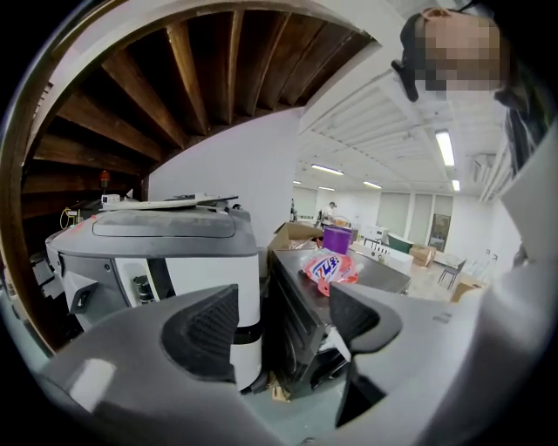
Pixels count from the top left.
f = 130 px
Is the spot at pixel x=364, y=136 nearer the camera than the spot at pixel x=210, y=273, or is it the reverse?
spot at pixel x=210, y=273
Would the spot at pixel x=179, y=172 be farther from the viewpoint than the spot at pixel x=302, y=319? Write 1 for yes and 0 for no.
1
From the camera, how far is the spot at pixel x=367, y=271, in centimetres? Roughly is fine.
57
